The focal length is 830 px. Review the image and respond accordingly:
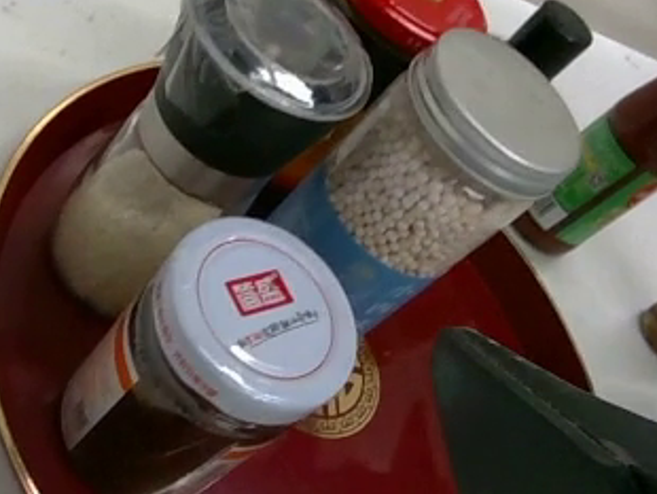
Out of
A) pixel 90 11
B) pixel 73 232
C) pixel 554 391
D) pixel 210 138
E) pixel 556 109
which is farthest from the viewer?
pixel 90 11

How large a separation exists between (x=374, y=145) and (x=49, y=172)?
144mm

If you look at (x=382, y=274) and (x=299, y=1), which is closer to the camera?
(x=299, y=1)

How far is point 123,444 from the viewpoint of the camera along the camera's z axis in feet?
0.81

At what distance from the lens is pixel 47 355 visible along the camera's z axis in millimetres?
288

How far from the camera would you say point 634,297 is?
55.5cm

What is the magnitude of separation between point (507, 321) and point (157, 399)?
0.878ft

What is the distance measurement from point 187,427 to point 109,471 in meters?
0.05

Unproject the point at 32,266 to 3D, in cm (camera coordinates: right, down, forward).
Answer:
(-11.3, 0.7, 30.3)

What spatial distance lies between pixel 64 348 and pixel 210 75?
0.414 feet

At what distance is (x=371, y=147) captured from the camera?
0.27 meters

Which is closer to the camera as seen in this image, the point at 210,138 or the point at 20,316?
the point at 210,138

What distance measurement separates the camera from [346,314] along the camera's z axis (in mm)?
249

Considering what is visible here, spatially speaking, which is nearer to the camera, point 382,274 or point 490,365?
point 490,365

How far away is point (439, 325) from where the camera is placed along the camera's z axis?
42.3 cm

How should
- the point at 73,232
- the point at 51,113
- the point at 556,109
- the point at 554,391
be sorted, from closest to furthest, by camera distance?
the point at 554,391 → the point at 556,109 → the point at 73,232 → the point at 51,113

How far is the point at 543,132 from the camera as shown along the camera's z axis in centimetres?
26.0

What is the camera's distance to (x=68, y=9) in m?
0.40

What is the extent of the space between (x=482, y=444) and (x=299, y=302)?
0.12 metres

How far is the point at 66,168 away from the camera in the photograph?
0.34 metres

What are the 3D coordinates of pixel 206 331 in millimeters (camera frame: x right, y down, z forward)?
(-32, 22, 214)

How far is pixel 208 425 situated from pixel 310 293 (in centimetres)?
4.9

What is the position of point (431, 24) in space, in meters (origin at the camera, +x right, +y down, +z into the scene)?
(0.034, -0.076, 0.291)
